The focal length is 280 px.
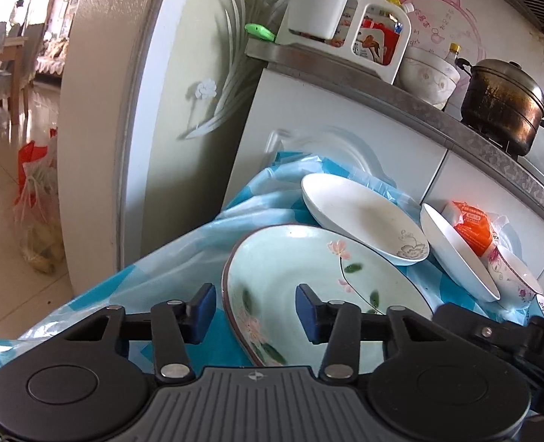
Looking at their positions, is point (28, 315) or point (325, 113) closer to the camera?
point (325, 113)

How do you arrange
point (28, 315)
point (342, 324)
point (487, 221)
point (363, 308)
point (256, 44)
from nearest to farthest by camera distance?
1. point (342, 324)
2. point (363, 308)
3. point (487, 221)
4. point (256, 44)
5. point (28, 315)

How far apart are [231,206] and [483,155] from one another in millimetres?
453

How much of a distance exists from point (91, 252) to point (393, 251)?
0.56 m

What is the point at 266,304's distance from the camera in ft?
0.57

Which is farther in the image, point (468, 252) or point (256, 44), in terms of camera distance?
point (256, 44)

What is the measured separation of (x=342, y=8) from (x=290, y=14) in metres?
0.10

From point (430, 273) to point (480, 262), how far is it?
0.477ft

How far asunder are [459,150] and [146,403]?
0.56 m

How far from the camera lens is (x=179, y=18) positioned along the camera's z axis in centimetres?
29.8

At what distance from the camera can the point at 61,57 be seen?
8.878 feet

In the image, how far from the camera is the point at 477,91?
0.52 metres

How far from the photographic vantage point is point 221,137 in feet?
2.14

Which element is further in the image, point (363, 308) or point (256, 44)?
point (256, 44)

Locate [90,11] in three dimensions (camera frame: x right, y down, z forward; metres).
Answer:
(-0.297, -0.353, 0.289)

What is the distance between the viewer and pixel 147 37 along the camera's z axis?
0.28m

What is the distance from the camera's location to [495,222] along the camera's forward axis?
15.53 inches

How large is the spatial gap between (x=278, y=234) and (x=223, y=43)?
0.47 m

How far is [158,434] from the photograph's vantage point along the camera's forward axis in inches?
1.51

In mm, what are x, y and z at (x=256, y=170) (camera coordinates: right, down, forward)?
(-32, -106, 586)

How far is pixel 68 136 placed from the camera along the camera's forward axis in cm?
40.6

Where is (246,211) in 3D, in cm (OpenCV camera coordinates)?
(-2.4, -0.9, 26.5)

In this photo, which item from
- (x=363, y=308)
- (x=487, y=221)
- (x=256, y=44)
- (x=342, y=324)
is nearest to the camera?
(x=342, y=324)
